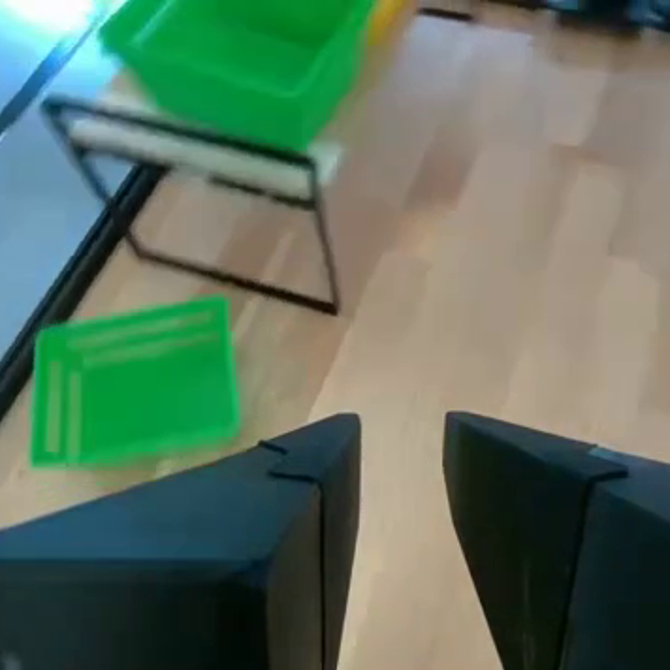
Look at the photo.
1. Give your best guess for how wide the loose green basket is. (Unit: centimeters) Leave out the unit.
15.6
